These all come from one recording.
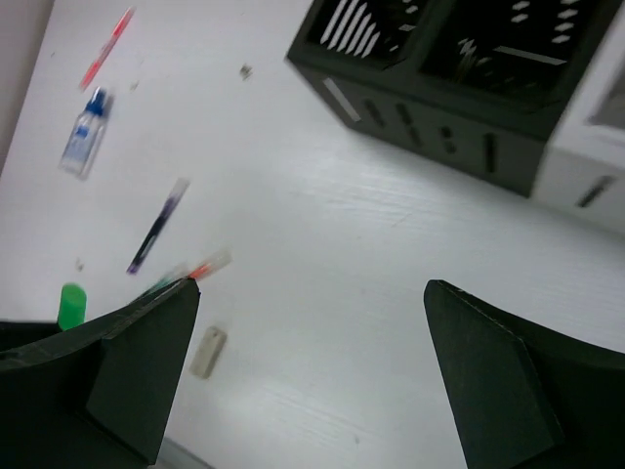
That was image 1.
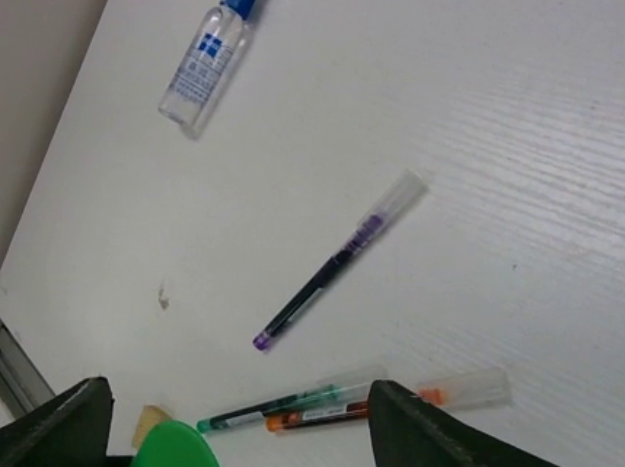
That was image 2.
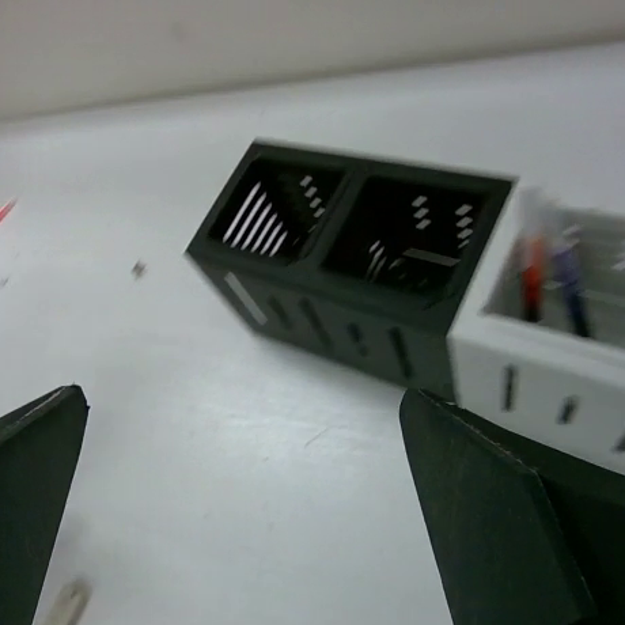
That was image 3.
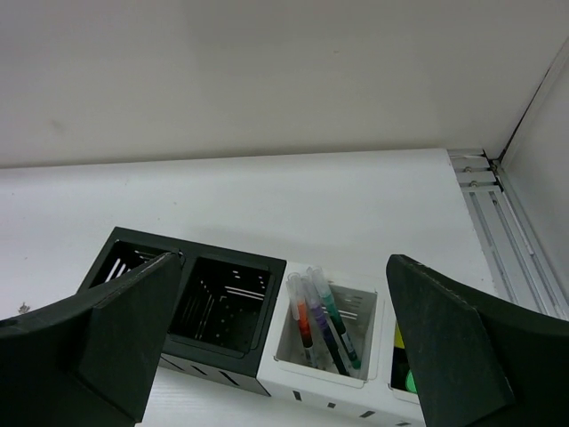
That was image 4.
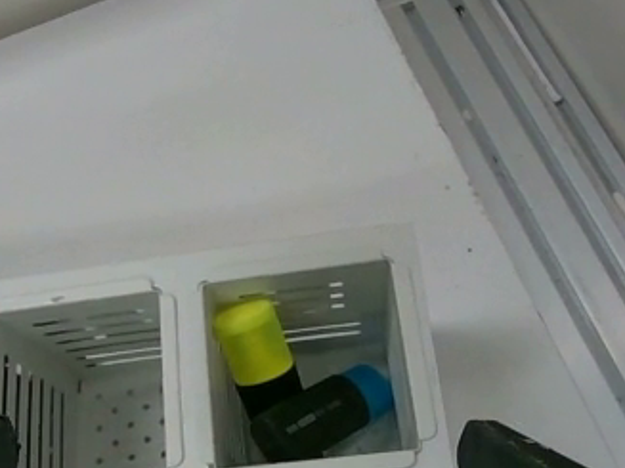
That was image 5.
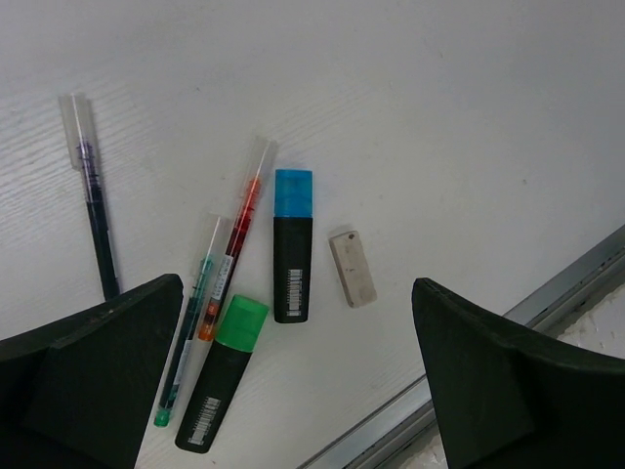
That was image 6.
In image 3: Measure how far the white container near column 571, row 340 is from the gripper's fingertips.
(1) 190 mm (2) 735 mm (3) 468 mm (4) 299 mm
1
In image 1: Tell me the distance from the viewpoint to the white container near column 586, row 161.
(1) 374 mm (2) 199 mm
2
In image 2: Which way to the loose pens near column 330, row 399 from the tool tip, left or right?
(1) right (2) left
1
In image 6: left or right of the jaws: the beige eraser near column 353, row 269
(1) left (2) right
2
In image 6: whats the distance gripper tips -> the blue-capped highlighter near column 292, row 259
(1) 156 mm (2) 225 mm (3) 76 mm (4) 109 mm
4
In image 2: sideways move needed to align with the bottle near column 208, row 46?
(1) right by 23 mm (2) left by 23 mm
2
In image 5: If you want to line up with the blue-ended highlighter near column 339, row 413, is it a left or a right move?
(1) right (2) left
1
